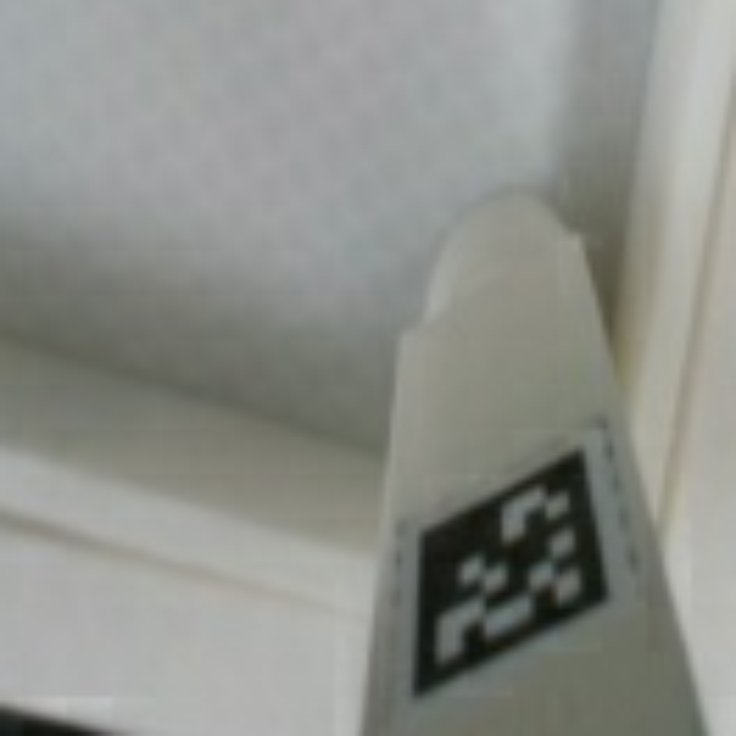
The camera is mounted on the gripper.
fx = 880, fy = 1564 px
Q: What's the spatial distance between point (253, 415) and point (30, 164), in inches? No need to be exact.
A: Around 2 in.
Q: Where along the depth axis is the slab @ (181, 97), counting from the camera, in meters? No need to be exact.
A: Around 0.17 m.
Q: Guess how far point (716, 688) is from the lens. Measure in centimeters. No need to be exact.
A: Around 15 cm.
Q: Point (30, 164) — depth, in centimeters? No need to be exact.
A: Around 17 cm.
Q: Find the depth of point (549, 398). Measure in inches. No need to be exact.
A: Around 4 in.
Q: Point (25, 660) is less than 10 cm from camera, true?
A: No.
